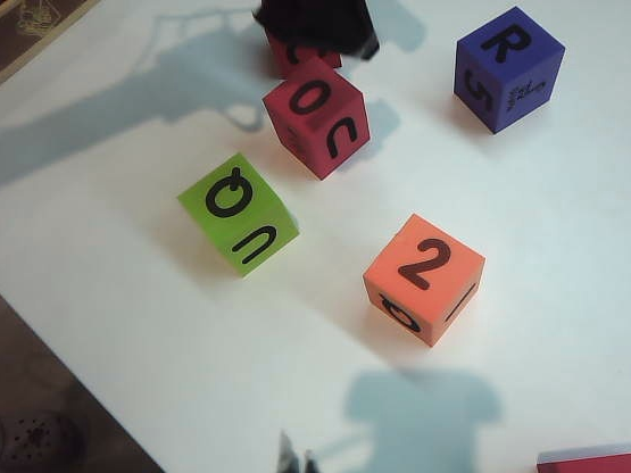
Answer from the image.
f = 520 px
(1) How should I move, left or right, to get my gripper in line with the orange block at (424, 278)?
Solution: Right, that's it.
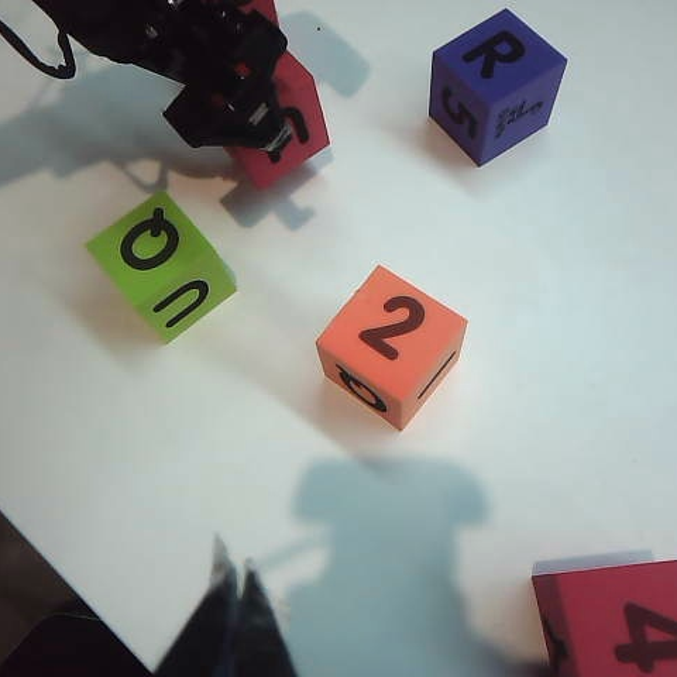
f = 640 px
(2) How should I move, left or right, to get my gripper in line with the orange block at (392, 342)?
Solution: Right, that's it.
